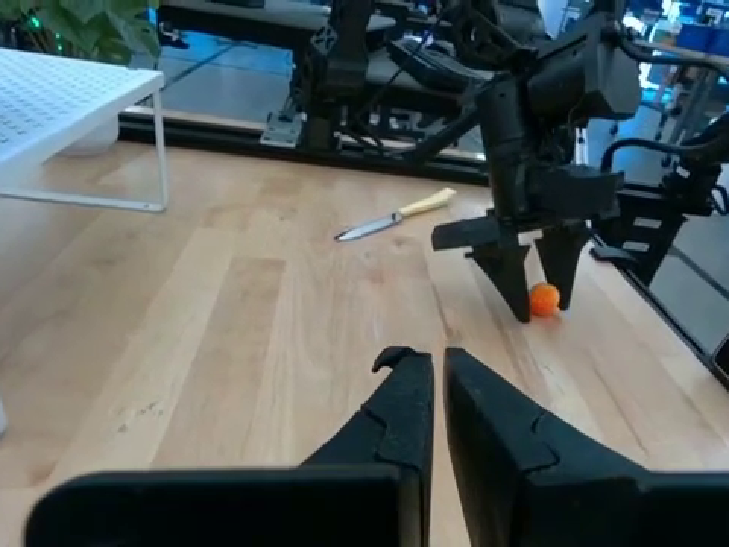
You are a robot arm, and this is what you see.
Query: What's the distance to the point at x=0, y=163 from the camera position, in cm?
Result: 24.5
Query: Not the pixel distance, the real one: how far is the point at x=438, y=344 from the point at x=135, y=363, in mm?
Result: 218
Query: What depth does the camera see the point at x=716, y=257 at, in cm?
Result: 285.7
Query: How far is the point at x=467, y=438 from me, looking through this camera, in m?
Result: 0.082
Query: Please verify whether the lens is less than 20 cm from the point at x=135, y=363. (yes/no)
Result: No
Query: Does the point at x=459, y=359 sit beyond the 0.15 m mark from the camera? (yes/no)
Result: No
